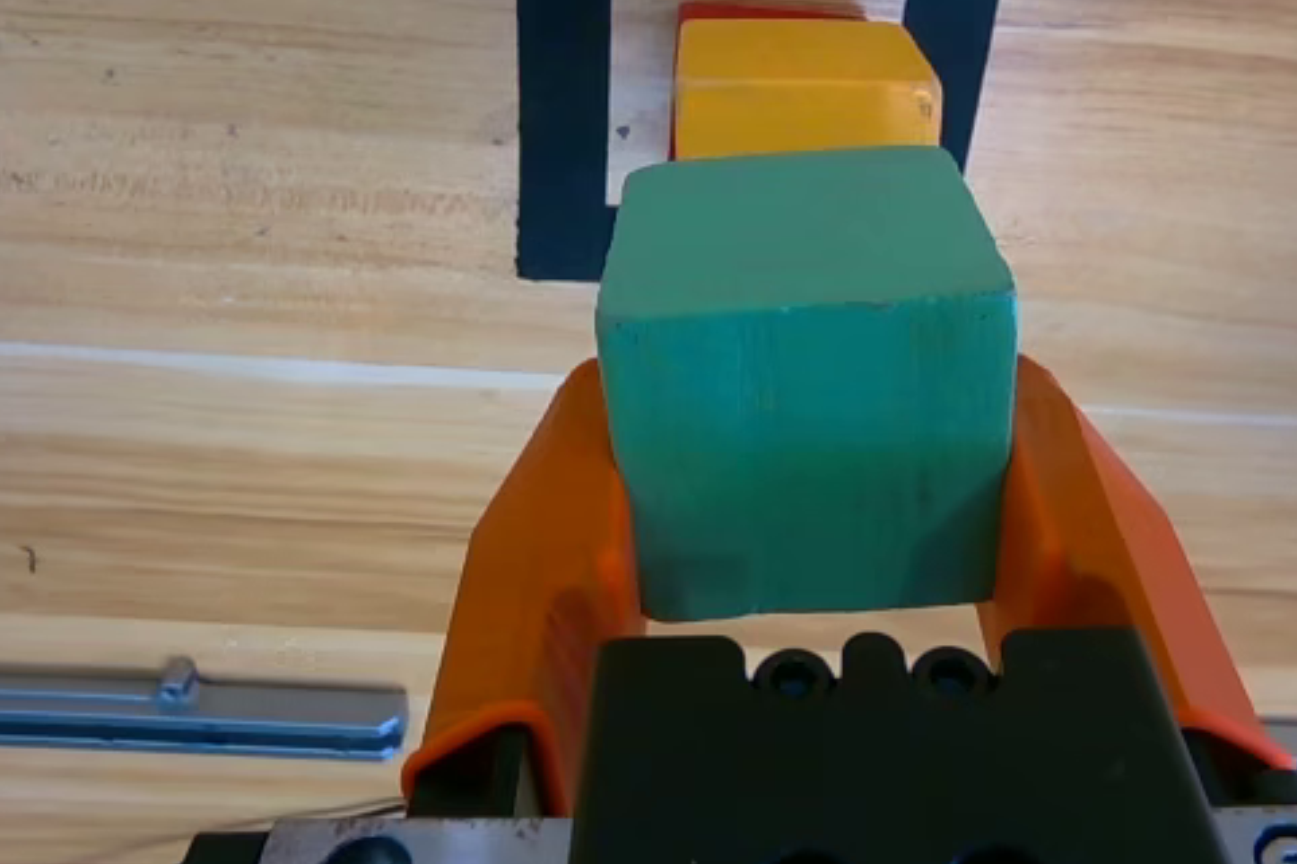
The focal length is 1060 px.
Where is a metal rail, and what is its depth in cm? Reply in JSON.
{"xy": [149, 701], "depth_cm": 30.7}
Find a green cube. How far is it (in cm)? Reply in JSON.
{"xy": [805, 394], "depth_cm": 10.7}
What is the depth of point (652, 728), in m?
0.07
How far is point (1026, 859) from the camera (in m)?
0.07
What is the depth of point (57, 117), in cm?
23.3
